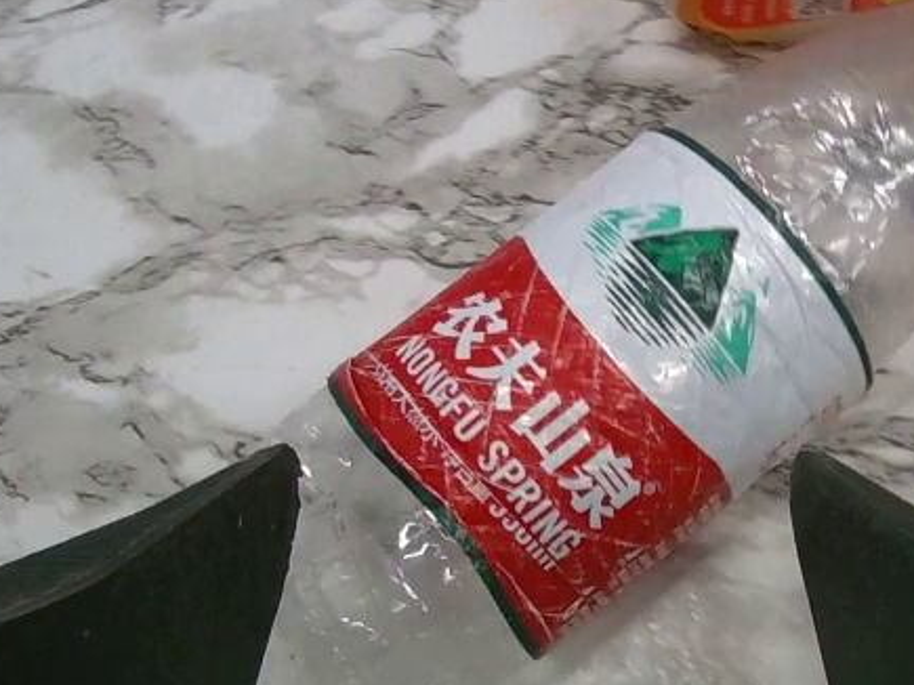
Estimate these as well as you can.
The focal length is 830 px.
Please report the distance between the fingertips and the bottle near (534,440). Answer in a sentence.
It measures 0.4 inches.
